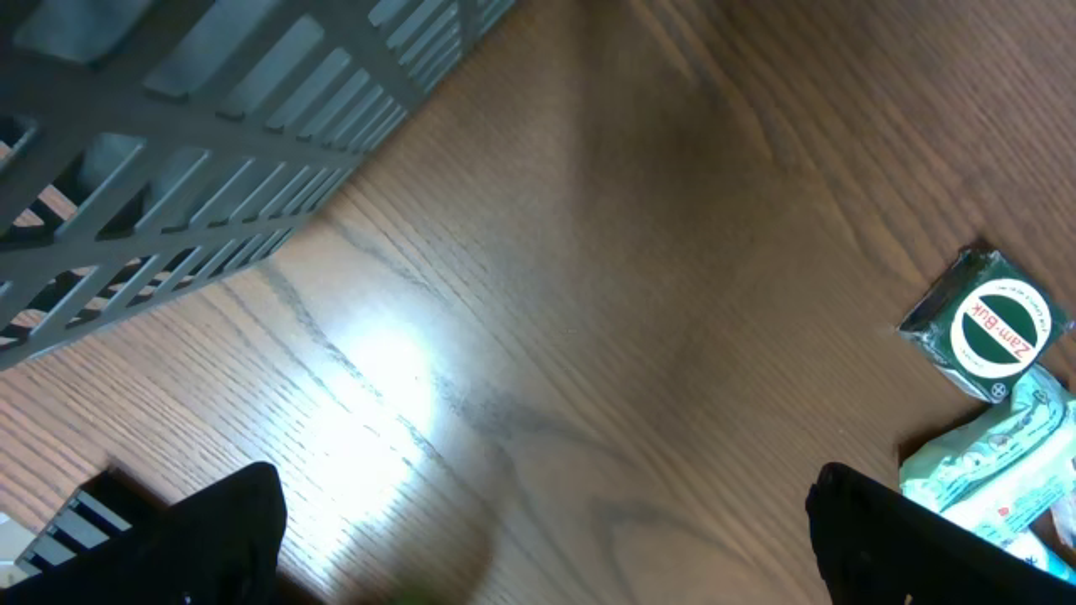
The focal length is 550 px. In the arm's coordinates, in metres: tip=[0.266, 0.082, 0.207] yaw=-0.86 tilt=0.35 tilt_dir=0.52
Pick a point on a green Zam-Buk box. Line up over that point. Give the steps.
Green Zam-Buk box: pixel (984, 321)
Spot straight below the gripper: (515, 318)
Offset right in the picture ~ 0.257 m
Offset up in the picture ~ 0.002 m
Picture right, in the arm's axes = (cos(yaw), sin(yaw)) = (cos(-0.86), sin(-0.86)) = (0.652, -0.758)
Picture up, in the arm's axes = (-sin(yaw), cos(yaw)) = (0.758, 0.652)
Move = offset right * picture right + offset up * picture up = 0.257 * (0.652, -0.758) + 0.002 * (0.758, 0.652) = (0.169, -0.194) m
New position = tip + move = (0.266, 0.082) + (0.169, -0.194) = (0.435, -0.112) m
Distance to move = sqrt(0.169**2 + (-0.194)**2) = 0.257 m
Lined up before the move (within 0.02 m)? 0.257 >= 0.02, so no
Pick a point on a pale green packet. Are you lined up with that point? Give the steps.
Pale green packet: pixel (977, 451)
Spot straight below the gripper: (515, 318)
Offset right in the picture ~ 0.261 m
Offset up in the picture ~ -0.071 m
Picture right, in the arm's axes = (cos(yaw), sin(yaw)) = (cos(-0.86), sin(-0.86)) = (0.652, -0.758)
Picture up, in the arm's axes = (-sin(yaw), cos(yaw)) = (0.758, 0.652)
Move = offset right * picture right + offset up * picture up = 0.261 * (0.652, -0.758) + (-0.071) * (0.758, 0.652) = (0.116, -0.244) m
New position = tip + move = (0.266, 0.082) + (0.116, -0.244) = (0.382, -0.162) m
Distance to move = sqrt(0.116**2 + (-0.244)**2) = 0.270 m
Lined up (within 0.02 m)? 0.270 >= 0.02, so no
